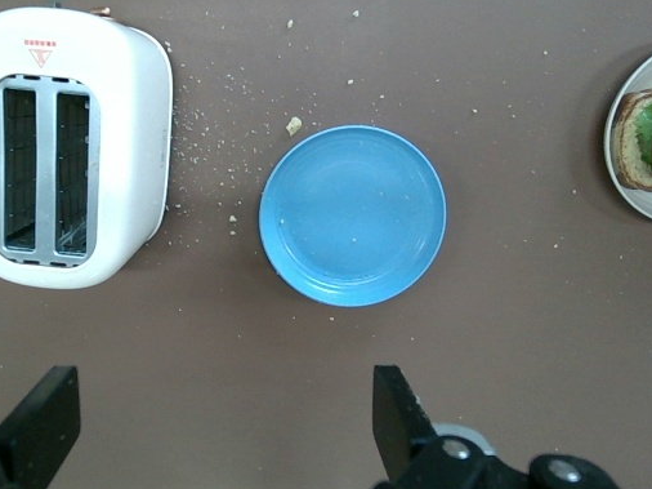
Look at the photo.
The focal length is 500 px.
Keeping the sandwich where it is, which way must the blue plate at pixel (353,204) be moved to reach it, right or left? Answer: Right
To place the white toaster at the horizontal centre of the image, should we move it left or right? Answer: Right
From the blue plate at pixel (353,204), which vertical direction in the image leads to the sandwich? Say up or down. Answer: Up
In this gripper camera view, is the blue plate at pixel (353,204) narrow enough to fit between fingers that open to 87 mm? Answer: No
